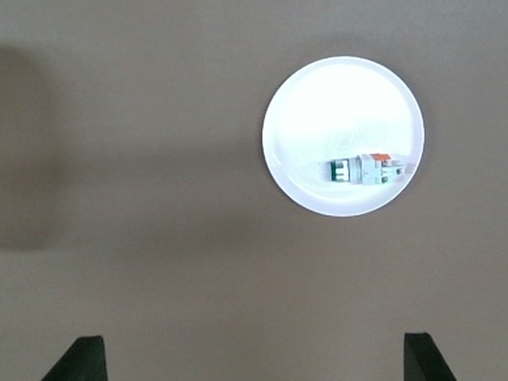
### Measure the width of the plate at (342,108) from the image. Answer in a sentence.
The real width of the plate at (342,108) is roughly 0.185 meters.

